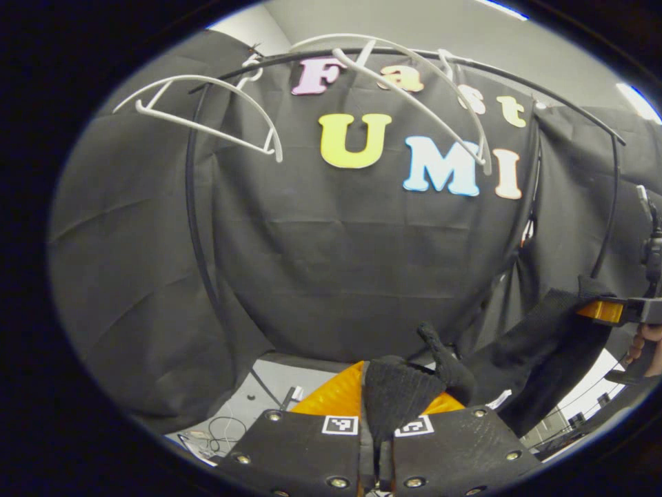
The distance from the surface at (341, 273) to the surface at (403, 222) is 14.5 centimetres.
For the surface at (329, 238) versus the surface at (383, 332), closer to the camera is the surface at (329, 238).
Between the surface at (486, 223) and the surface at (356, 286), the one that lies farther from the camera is the surface at (356, 286).
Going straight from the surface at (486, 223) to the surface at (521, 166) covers 14.8 centimetres.
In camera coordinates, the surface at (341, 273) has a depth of 38.4 centimetres.
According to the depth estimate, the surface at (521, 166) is 25.1 centimetres from the camera.
